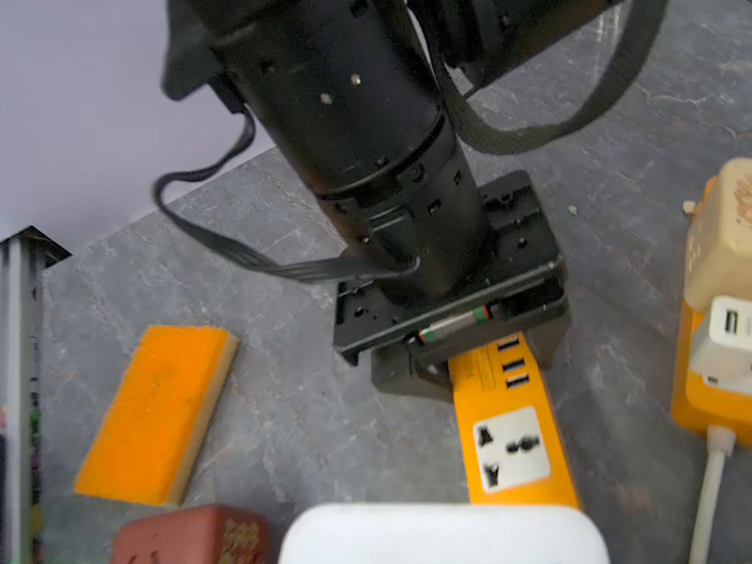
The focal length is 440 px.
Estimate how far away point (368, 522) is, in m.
0.075
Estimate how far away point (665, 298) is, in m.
0.290
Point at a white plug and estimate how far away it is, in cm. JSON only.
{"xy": [731, 342], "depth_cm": 21.0}
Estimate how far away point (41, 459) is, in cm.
32.8
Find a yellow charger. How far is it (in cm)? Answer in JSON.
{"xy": [510, 441], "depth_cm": 19.9}
